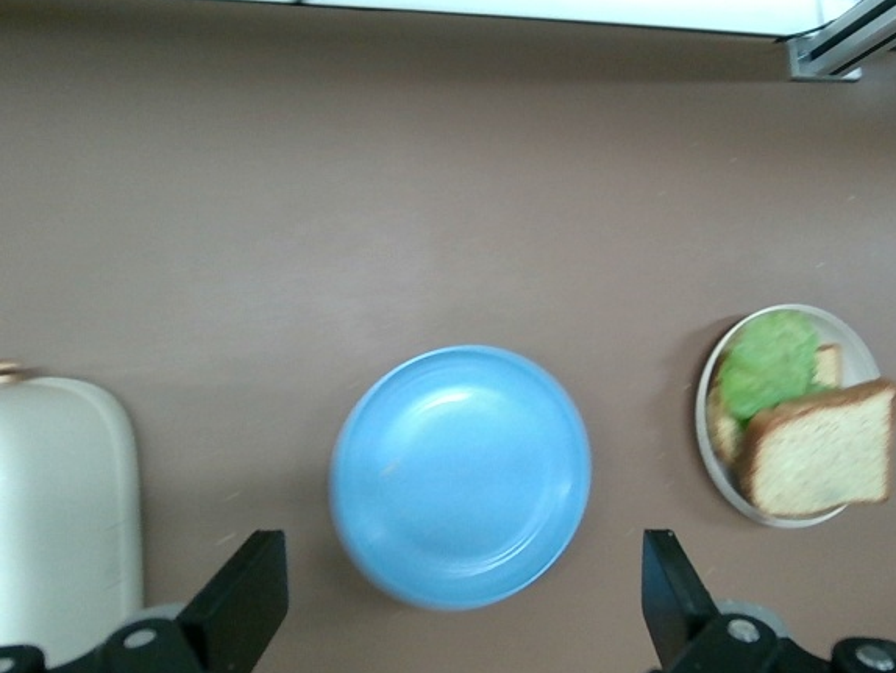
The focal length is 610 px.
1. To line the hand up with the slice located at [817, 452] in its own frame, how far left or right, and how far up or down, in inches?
10.9 to the right and 3.4 down
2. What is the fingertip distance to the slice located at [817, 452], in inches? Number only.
17.7
